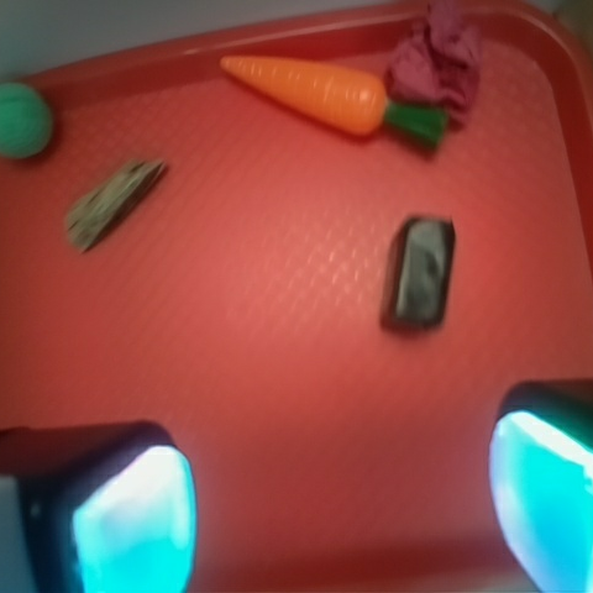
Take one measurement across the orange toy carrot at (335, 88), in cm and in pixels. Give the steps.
Real span ≈ 2.8 cm
Edges: (322, 121), (344, 67)
Span in the image = √((344 − 322)² + (121 − 67)²) = 58 px
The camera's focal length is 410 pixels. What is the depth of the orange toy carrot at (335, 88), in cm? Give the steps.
Depth = focal length × real span / span in the image = 410 × 2.8 / 58 = 19.8 cm
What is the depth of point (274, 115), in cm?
21.7
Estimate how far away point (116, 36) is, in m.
0.202
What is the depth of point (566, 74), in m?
0.206
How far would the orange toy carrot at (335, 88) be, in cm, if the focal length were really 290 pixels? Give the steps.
Depth = focal length × real span / span in the image = 290 × 2.8 / 58 = 14.0 cm
